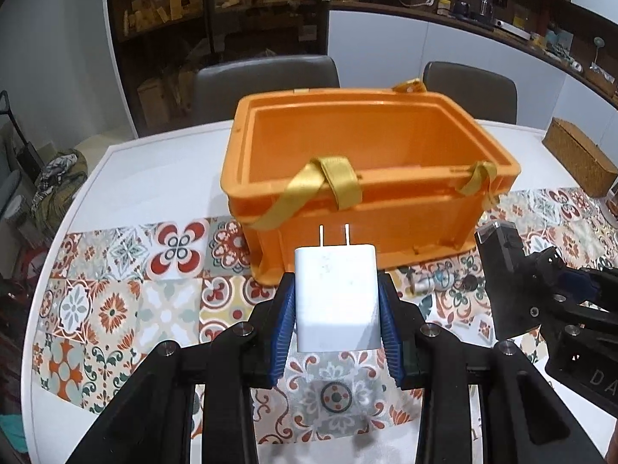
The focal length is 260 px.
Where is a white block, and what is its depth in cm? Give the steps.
Position in the image: (338, 308)
Edge pixels: (296, 300), (377, 296)
Apparent span = √((377 − 296)² + (300 − 296)²) = 81 px
Physical span ≈ 3.4 cm
Depth = focal length × physical span / apparent span = 260 × 3.4 / 81 = 10.9 cm
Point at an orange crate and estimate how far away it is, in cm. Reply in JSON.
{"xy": [411, 147], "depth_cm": 39.6}
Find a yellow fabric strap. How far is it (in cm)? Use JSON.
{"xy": [335, 171], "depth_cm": 18.7}
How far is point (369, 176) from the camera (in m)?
0.197
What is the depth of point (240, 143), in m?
0.224
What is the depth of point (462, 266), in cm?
31.4
